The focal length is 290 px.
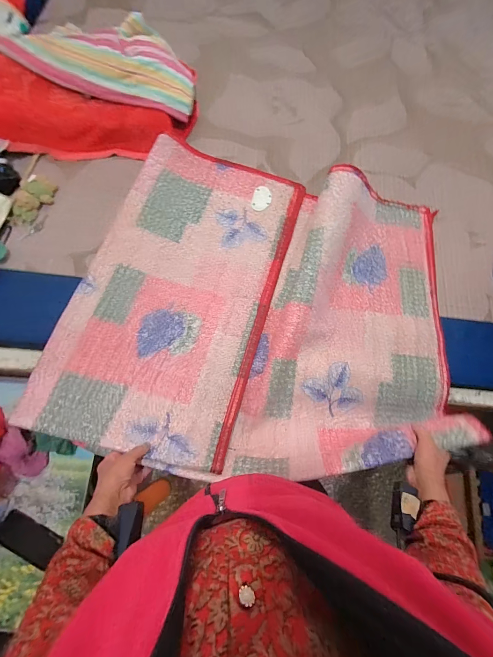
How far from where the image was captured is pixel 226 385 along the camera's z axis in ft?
2.233

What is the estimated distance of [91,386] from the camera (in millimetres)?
671

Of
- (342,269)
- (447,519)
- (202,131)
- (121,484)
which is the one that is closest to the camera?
(447,519)

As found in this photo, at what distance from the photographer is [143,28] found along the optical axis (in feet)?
2.917

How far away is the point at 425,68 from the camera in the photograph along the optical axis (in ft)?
3.346

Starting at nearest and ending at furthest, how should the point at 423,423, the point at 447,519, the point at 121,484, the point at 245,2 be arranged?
the point at 447,519 → the point at 121,484 → the point at 423,423 → the point at 245,2

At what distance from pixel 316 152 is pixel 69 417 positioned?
1013mm

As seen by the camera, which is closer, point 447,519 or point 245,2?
point 447,519

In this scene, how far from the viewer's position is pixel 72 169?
905 millimetres

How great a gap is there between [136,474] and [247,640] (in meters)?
0.472

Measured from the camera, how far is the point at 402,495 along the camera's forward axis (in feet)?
1.472

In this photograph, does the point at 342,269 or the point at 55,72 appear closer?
the point at 342,269

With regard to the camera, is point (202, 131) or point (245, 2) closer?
point (202, 131)

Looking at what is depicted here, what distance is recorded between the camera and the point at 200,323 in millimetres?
720

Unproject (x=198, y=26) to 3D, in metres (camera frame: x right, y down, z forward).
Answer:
(-0.177, -1.148, 1.128)

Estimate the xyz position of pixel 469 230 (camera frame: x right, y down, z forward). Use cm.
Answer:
(68.1, -29.8, 84.0)

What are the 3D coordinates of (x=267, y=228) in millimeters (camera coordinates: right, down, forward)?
(62, -281, 814)

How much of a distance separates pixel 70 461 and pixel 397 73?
1.715 meters

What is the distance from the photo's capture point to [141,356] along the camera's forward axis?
0.704m

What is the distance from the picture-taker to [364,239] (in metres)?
0.812

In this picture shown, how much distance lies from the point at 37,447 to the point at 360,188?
1154 millimetres

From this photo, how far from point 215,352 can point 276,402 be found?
19.2cm

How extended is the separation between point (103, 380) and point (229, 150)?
78.7cm
